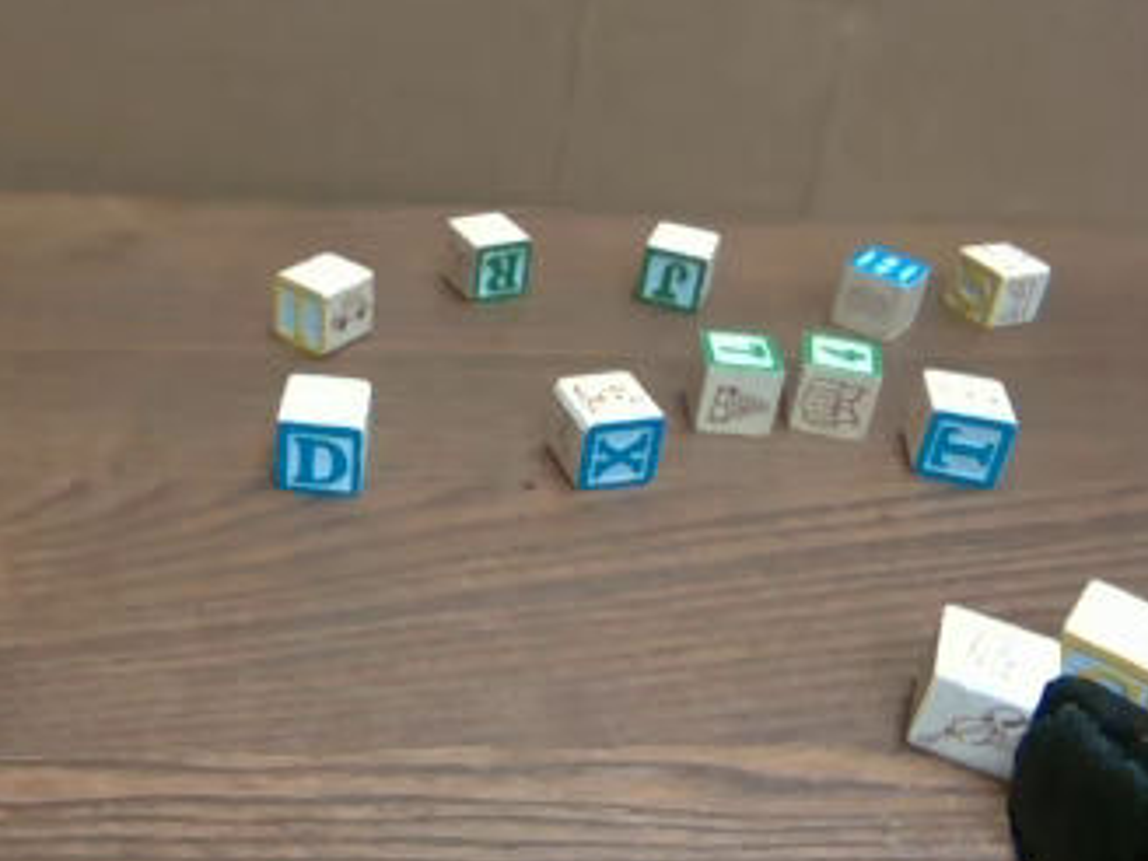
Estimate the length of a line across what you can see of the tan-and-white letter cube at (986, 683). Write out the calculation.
Real span ≈ 3.9 cm
Edges: (961, 761), (1006, 625)
Span in pixels = √((1006 − 961)² + (761 − 625)²) = 143 px
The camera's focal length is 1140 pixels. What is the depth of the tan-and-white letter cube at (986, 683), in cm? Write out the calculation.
Distance from the camera = focal length × real span / span in pixels = 1140 × 3.9 / 143 = 31.1 cm
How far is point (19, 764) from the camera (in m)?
0.291
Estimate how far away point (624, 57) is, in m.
0.604
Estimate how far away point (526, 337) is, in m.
0.503
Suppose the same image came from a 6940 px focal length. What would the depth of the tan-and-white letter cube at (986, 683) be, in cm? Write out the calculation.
Distance from the camera = focal length × real span / span in pixels = 6940 × 3.9 / 143 = 189.3 cm
